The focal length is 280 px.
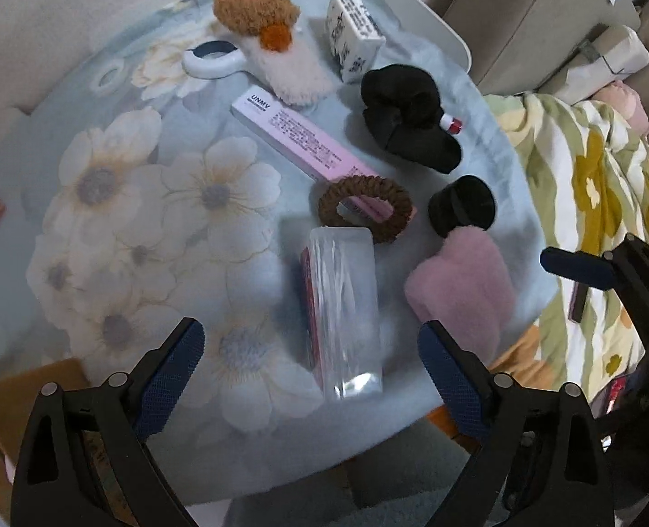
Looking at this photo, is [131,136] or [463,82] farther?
[463,82]

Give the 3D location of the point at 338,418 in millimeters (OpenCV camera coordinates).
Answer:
(10, 100, 162)

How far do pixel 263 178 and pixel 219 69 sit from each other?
0.106 m

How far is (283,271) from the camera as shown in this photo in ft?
0.558

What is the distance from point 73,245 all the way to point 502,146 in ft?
1.216

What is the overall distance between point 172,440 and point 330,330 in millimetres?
137

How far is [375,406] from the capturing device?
0.545 feet

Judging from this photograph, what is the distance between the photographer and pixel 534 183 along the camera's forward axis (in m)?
0.455

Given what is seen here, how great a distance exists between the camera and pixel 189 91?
17.3cm

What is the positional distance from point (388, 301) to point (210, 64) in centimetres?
22.4

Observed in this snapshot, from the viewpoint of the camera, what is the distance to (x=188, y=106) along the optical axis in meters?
0.172

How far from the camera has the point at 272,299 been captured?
16.7cm

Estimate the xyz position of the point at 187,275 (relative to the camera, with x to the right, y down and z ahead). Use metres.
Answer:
(-0.086, 0.007, 0.162)

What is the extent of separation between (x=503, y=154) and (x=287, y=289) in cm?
22.7

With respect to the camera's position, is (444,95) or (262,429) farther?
(444,95)

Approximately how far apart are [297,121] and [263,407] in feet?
0.629

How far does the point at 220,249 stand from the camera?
0.547 feet

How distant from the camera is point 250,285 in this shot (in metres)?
0.166

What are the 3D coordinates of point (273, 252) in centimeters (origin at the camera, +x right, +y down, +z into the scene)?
(-3.1, -0.7, 17.0)

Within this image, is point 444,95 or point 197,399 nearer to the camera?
point 197,399

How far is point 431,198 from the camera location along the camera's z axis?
0.625 ft
